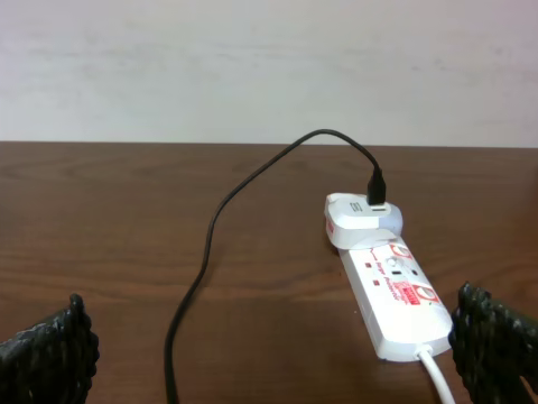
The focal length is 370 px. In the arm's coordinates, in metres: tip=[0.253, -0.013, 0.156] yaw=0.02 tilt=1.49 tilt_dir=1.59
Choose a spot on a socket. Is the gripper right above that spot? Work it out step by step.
Socket: pixel (396, 294)
Going straight down, the gripper lands: below the picture
Gap right in the picture ~ 0.111 m
Gap up in the picture ~ 0.156 m
Picture right, in the arm's axes = (cos(yaw), sin(yaw)) = (cos(0.02), sin(0.02)) = (1.000, 0.020)
Picture up, in the arm's axes = (-sin(yaw), cos(yaw)) = (-0.020, 1.000)
Move = gap right * picture right + gap up * picture up = 0.111 * (1.000, 0.020) + 0.156 * (-0.020, 1.000) = (0.108, 0.158) m
Goal = tip + move = (0.253, -0.013) + (0.108, 0.158) = (0.361, 0.145) m
Distance to move = sqrt(0.108**2 + 0.158**2) = 0.191 m
Lined up (within 0.02 m)? 0.191 >= 0.02, so no
